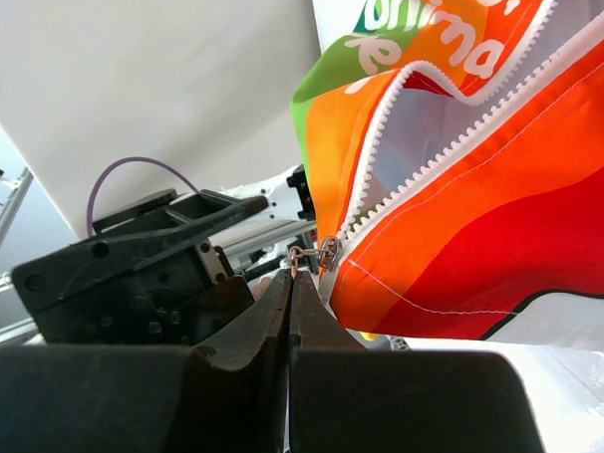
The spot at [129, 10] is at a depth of 60.6 cm.
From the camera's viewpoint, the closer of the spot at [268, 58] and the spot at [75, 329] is the spot at [75, 329].
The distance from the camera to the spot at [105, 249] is 19.0 cm.
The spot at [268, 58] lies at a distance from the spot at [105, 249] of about 61.9 cm.
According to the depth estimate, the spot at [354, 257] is 13.3 cm from the camera.
